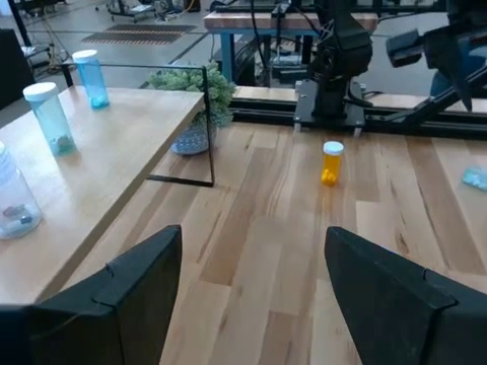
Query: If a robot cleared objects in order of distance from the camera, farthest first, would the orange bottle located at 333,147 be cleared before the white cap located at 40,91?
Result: yes
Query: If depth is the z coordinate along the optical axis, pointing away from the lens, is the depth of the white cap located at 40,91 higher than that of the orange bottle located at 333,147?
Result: no
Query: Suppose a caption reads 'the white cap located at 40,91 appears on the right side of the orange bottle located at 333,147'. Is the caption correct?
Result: no
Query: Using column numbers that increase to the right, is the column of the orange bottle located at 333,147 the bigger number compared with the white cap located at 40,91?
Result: yes
